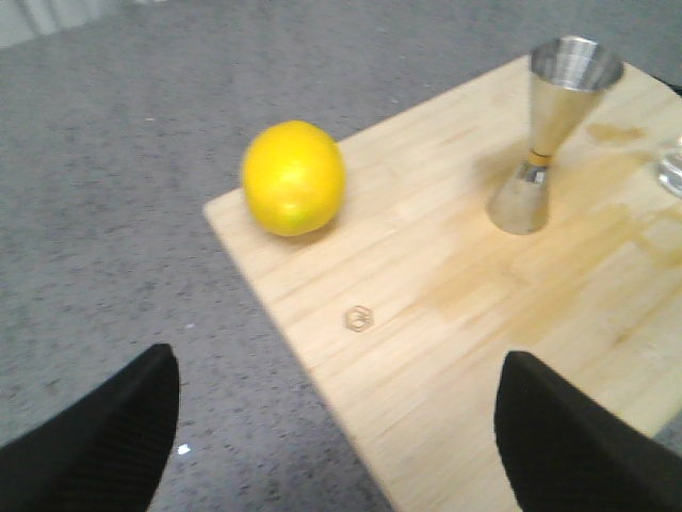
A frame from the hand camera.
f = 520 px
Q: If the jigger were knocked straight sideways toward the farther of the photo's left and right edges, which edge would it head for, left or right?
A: left
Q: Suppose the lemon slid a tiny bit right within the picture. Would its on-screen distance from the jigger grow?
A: no
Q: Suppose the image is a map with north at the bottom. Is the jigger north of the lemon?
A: no
